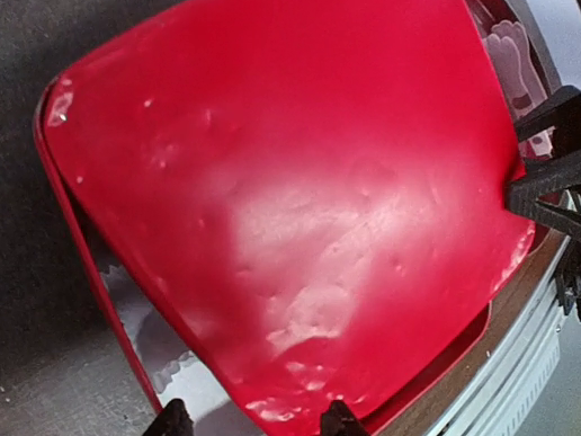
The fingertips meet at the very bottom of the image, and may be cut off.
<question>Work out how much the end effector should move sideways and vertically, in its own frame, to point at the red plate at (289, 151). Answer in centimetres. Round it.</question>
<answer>1 centimetre right / 6 centimetres up</answer>
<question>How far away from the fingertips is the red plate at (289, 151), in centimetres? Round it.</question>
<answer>8 centimetres</answer>
